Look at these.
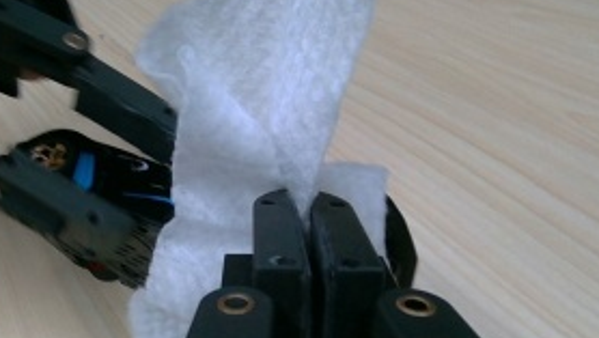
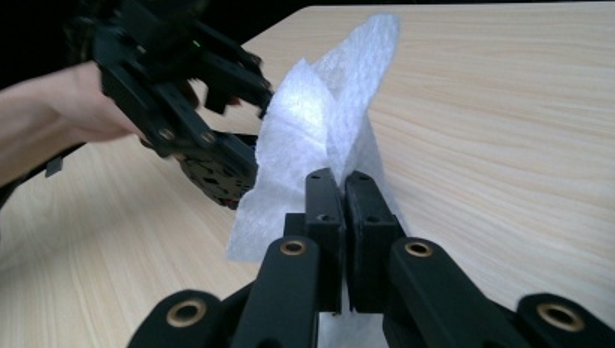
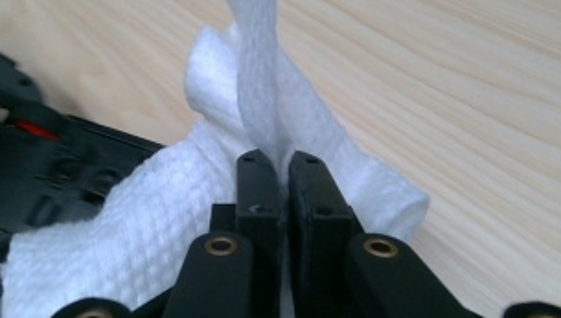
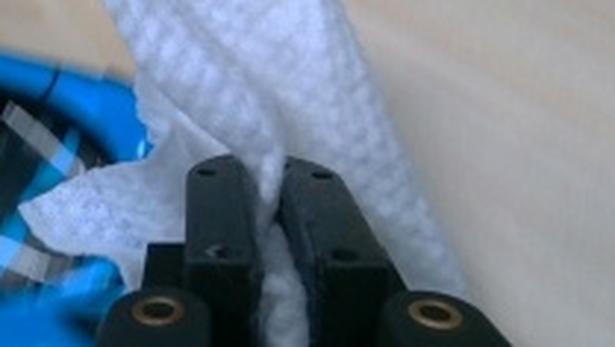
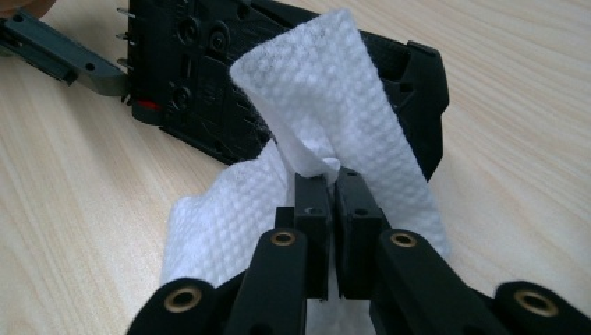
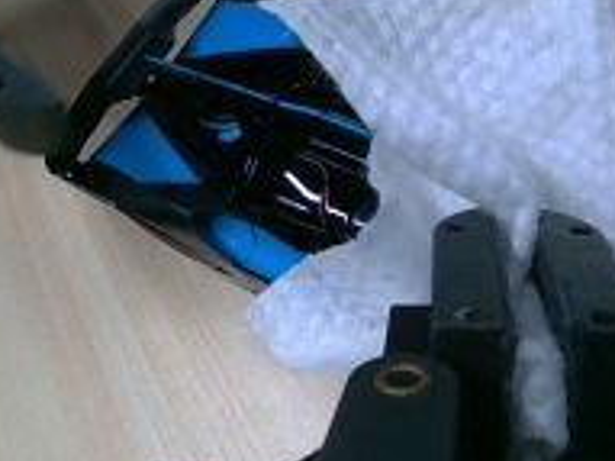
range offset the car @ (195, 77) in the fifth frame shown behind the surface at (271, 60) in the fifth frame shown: 2.0 inches
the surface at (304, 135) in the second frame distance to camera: 5.4 inches
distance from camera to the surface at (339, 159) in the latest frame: 5.7 inches
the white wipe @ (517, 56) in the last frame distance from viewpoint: 4.0 inches
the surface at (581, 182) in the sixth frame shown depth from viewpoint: 3.9 inches
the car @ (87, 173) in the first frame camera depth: 5.8 inches
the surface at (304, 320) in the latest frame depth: 4.3 inches
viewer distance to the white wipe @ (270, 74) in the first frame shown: 5.1 inches
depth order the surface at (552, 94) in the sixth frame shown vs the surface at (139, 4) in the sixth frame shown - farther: the surface at (139, 4) in the sixth frame shown
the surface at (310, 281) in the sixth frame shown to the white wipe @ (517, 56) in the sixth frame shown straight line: 1.8 inches
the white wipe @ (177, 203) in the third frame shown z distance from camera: 3.6 inches
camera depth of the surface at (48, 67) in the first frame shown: 5.7 inches
